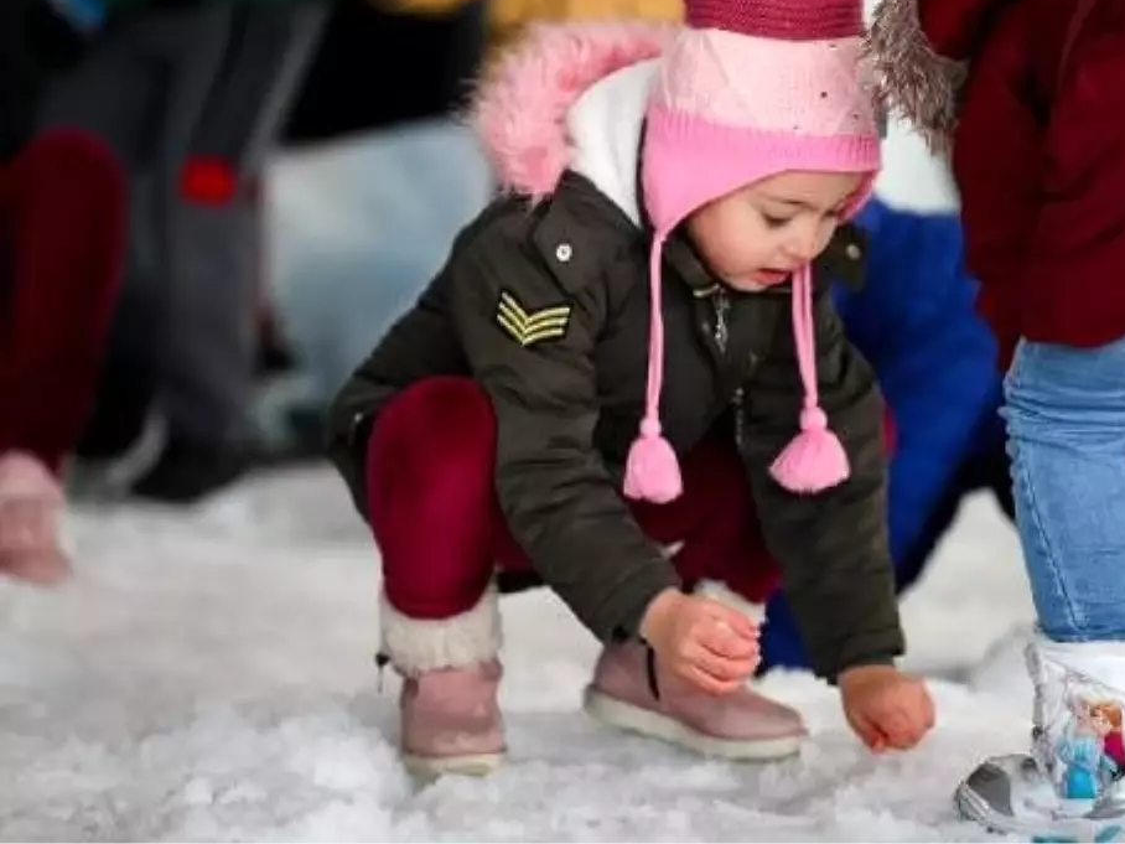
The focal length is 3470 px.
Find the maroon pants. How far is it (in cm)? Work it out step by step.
Pixel: (470, 521)
Endpoints: (369, 487), (761, 536)
Size in the image = √((761 - 369)² + (536 - 487)²) = 395 px
Physical size ≈ 33.1 cm
Distance = focal length · physical size / size in the image = 3470 · 33.1 / 395 = 290.8 cm
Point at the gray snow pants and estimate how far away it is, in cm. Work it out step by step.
Pixel: (193, 189)
Endpoints: (188, 439), (193, 6)
Size in the image = √((193 - 188)² + (439 - 6)²) = 433 px
Physical size ≈ 55.8 cm
Distance = focal length · physical size / size in the image = 3470 · 55.8 / 433 = 447.2 cm
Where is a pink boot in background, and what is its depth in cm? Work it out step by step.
Pixel: (690, 712)
Endpoints: (592, 682), (801, 745)
Size in the image = √((801 - 592)² + (745 - 682)²) = 218 px
Physical size ≈ 18.8 cm
Distance = focal length · physical size / size in the image = 3470 · 18.8 / 218 = 299.2 cm
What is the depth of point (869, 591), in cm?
298.1
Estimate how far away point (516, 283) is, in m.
2.86
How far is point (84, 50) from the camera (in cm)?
437.7
